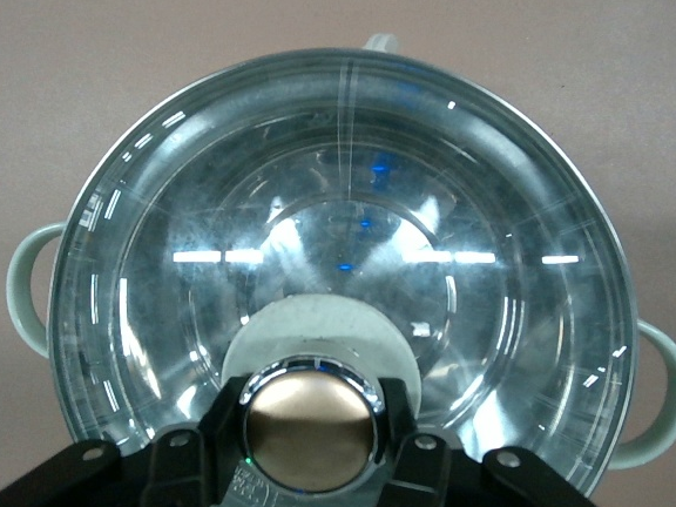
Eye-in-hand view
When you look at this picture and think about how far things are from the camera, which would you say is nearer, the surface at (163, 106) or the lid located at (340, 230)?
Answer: the surface at (163, 106)
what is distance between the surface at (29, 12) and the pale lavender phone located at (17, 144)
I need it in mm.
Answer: I don't see a pale lavender phone.
